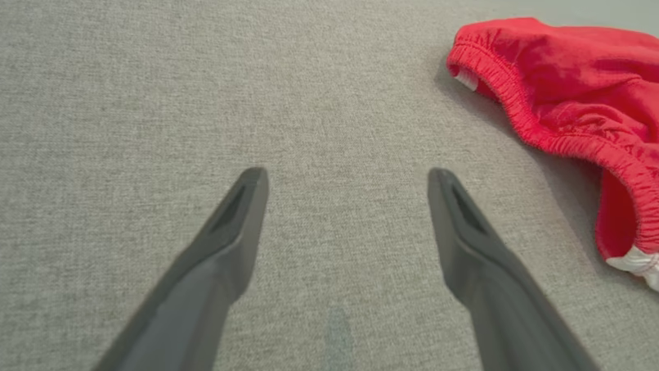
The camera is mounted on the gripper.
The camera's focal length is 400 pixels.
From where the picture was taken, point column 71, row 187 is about 151 mm away.
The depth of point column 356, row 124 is 215 mm.
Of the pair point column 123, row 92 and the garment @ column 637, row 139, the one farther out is the garment @ column 637, row 139.
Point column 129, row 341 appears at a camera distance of 63 mm.
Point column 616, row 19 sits 943 mm from the camera.
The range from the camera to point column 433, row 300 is 172 mm.
